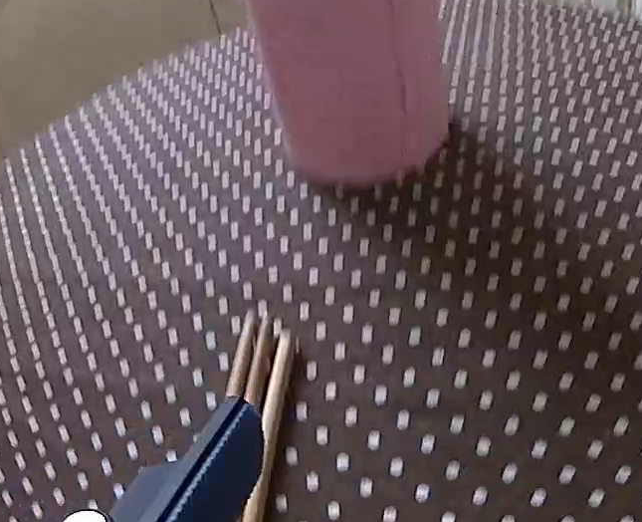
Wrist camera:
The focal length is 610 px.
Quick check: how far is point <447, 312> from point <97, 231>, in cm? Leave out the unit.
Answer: 18.3
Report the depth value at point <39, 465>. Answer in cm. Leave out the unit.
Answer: 21.6
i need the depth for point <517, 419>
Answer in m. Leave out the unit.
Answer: 0.185
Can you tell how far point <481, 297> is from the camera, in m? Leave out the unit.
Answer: 0.220
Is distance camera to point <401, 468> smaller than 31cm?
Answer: Yes
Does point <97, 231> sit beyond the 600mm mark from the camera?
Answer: No
